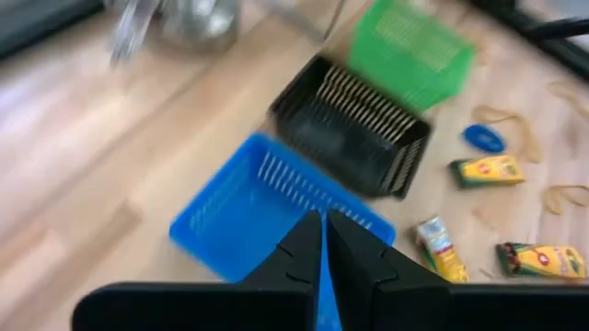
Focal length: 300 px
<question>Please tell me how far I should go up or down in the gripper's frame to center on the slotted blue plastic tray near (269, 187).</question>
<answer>down by 6.6 centimetres</answer>
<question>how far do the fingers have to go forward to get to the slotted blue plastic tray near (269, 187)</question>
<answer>about 18.2 centimetres</answer>
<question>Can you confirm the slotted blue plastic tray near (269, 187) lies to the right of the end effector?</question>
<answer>no</answer>
